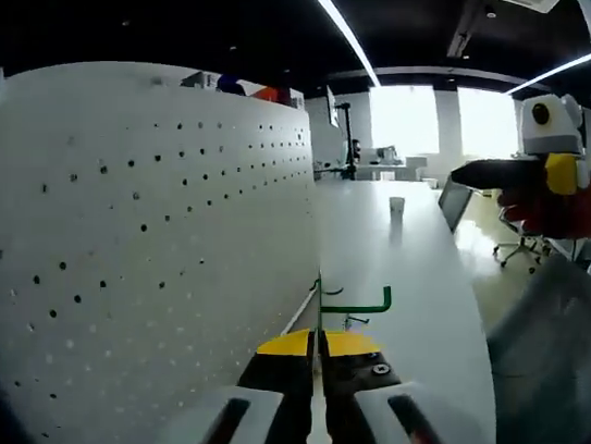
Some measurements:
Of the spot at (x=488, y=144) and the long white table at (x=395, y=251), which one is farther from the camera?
The farther one is the spot at (x=488, y=144).
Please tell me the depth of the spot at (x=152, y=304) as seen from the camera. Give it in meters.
Depth: 0.16 meters.
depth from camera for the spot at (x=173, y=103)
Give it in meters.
Looks like 0.16 meters.
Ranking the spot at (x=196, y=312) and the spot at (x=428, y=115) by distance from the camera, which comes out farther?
The farther one is the spot at (x=428, y=115).
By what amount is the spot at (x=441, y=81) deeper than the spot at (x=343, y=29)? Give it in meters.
The spot at (x=441, y=81) is farther by 1.91 meters.
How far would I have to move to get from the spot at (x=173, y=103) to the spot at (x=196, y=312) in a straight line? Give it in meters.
Estimated: 0.20 meters.
